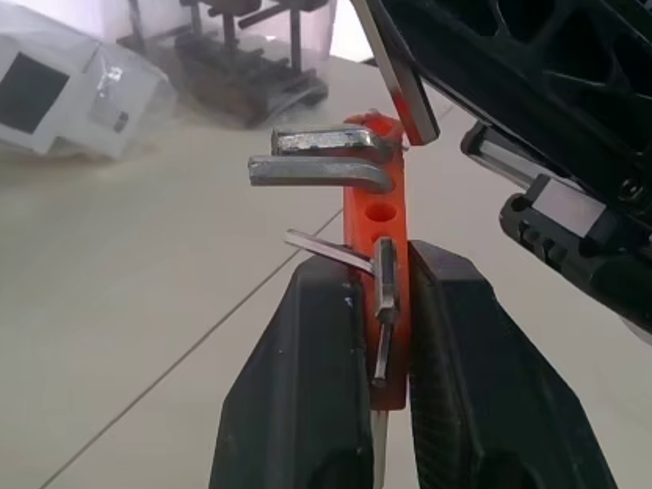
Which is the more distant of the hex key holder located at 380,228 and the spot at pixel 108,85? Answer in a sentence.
Of the hex key holder located at 380,228 and the spot at pixel 108,85, the one sitting further away is the spot at pixel 108,85.

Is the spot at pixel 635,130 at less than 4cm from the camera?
No

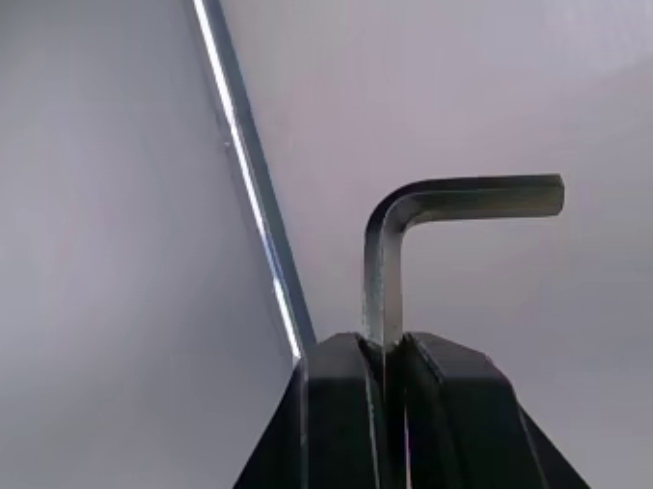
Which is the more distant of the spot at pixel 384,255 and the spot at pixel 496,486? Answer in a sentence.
Of the spot at pixel 384,255 and the spot at pixel 496,486, the one sitting further away is the spot at pixel 384,255.

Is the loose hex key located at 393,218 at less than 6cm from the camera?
No

